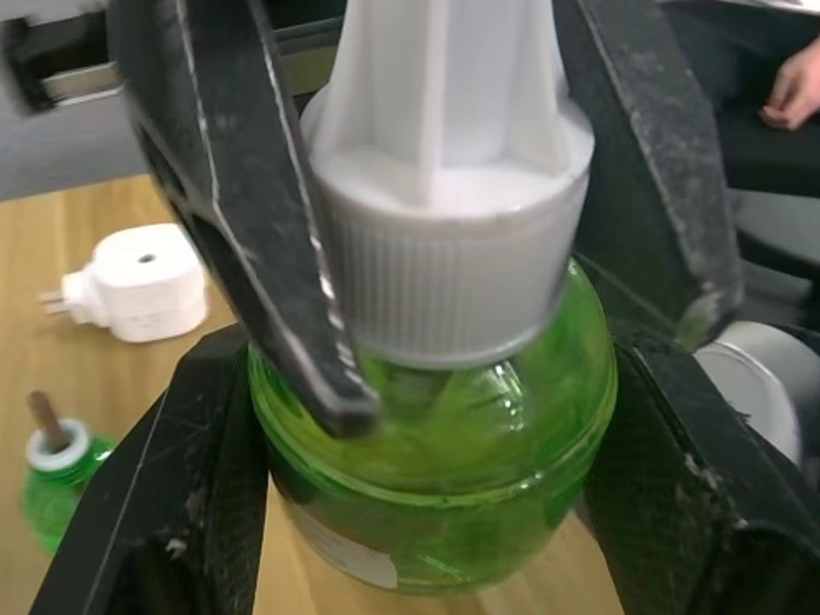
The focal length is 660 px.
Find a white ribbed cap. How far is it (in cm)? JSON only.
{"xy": [450, 144], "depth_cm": 5.3}
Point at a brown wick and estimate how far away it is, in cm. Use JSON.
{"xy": [57, 440], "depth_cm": 22.9}
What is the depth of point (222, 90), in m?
0.060
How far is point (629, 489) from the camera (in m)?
0.069
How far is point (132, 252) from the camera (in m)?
0.338
